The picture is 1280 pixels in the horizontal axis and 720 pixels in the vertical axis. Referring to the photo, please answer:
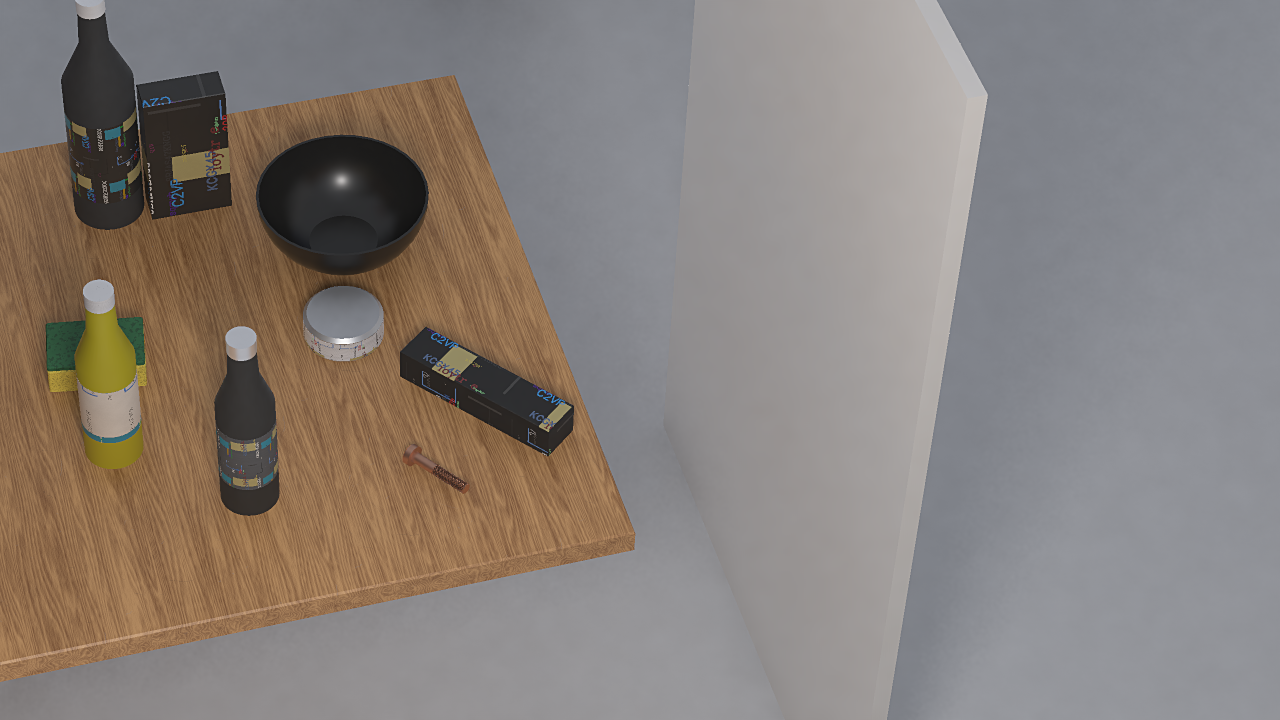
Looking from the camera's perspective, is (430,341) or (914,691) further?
(914,691)

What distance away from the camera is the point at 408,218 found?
12.254 feet

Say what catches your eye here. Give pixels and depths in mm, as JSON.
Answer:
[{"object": "bowl", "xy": [342, 203], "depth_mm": 3771}]

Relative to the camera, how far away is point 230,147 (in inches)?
150.98

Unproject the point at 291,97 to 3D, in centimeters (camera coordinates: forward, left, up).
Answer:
(491.3, 49.8, 37.5)

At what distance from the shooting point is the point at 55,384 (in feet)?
11.69

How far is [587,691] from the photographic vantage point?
4215 millimetres

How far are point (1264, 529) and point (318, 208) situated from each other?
139.6cm

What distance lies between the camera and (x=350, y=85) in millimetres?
4936

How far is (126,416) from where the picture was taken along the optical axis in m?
3.46

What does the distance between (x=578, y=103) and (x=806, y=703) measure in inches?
46.53

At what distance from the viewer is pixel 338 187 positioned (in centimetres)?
377.2

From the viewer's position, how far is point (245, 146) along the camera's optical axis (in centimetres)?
383.7

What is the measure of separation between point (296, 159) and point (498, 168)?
1.10 m

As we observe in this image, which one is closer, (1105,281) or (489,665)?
(489,665)

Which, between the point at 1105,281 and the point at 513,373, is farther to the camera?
the point at 1105,281

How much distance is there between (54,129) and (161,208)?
3.793ft

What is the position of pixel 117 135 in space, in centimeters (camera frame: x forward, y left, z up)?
(364.4, 55.3, 23.8)
